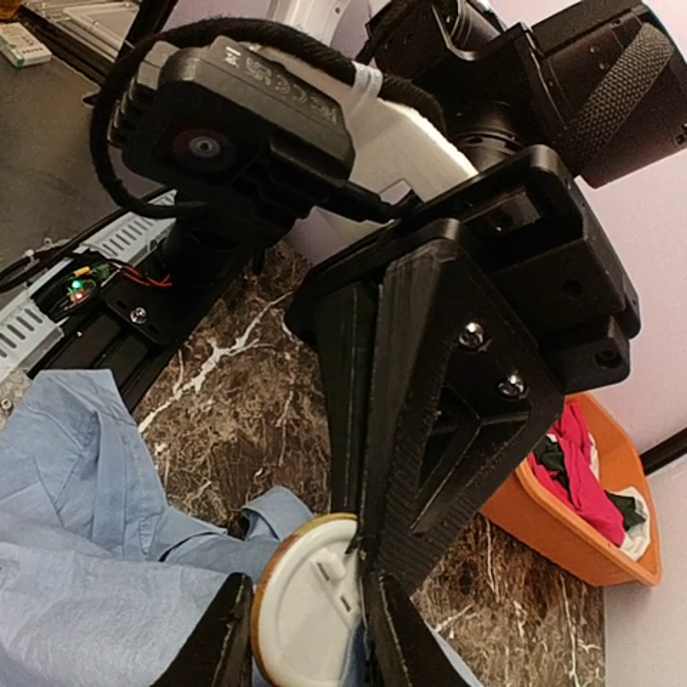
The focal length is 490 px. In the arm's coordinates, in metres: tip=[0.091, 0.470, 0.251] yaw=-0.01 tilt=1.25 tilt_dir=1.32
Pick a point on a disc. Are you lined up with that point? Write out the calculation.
Disc: at (307, 601)
Spot straight below the gripper: (311, 592)
Gap right in the picture ≈ -0.004 m
Gap up in the picture ≈ -0.003 m
Picture right, in the arm's axes = (cos(yaw), sin(yaw)) = (cos(-0.01), sin(-0.01)) = (1.000, -0.010)
Picture up, in the arm's axes = (-sin(yaw), cos(yaw)) = (0.010, 1.000)
Move = gap right · picture right + gap up · picture up = -0.004 · (1.000, -0.010) + (-0.003) · (0.010, 1.000) = (-0.004, -0.003) m
Target = tip + move = (0.091, 0.470) + (-0.004, -0.003) = (0.087, 0.467) m
Length of the move = √((-0.004)² + (-0.003)²) = 0.005 m
Lined up (within 0.02 m)? 0.005 < 0.02, so yes
